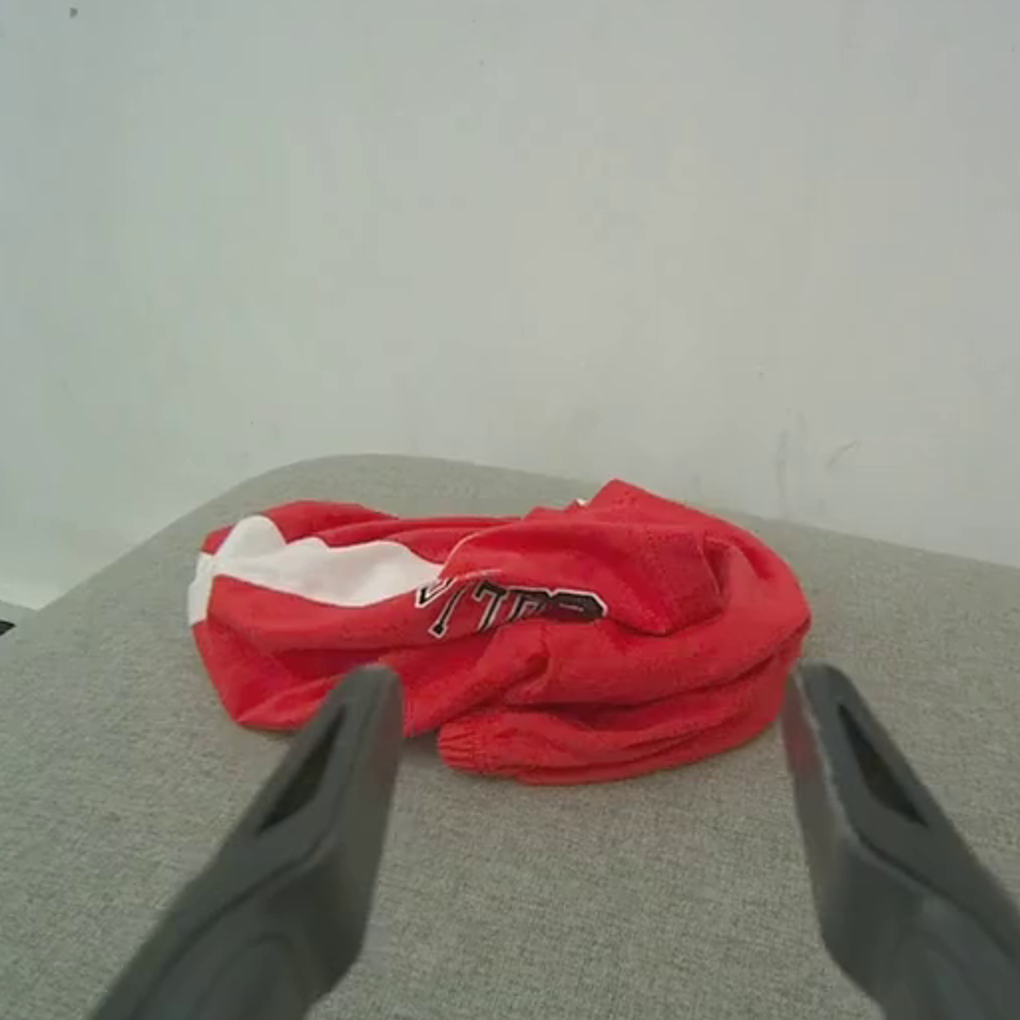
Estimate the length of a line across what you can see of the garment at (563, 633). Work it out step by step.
Real size ≈ 20.9 cm
Endpoints: (202, 656), (809, 619)
Size in pixels = √((809 - 202)² + (656 - 619)²) = 608 px
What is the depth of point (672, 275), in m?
0.63
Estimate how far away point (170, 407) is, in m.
0.80
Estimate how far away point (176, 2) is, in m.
0.65
